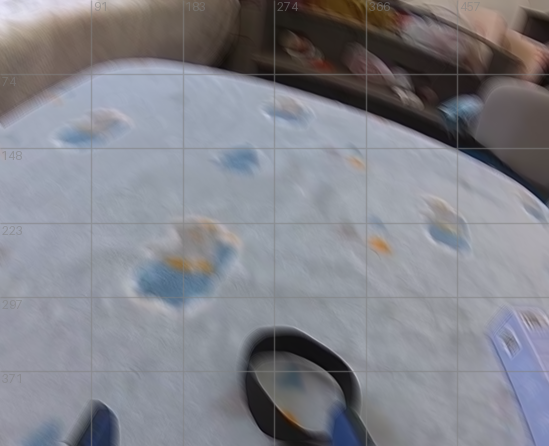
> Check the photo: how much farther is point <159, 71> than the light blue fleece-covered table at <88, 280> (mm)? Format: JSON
{"estimate_mm": 320}
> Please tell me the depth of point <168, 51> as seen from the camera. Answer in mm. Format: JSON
{"estimate_mm": 1012}
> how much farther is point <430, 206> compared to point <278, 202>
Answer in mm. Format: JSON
{"estimate_mm": 66}
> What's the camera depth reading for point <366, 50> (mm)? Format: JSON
{"estimate_mm": 1289}
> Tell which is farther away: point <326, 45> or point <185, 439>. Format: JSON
{"estimate": "point <326, 45>"}
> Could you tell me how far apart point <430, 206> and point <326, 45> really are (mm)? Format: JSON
{"estimate_mm": 1250}
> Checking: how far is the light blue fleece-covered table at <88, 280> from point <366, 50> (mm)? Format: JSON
{"estimate_mm": 1320}
